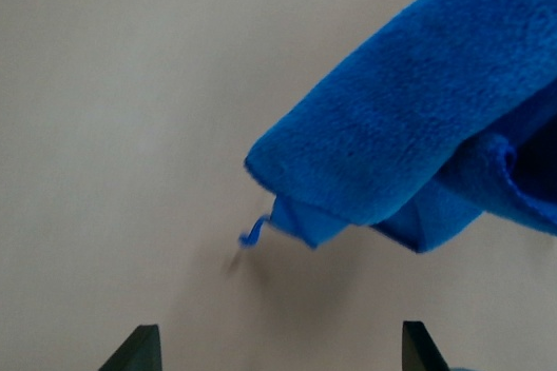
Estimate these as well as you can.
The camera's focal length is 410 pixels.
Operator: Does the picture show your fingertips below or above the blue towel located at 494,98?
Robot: Below.
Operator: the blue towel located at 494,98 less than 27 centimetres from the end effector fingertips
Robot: Yes.
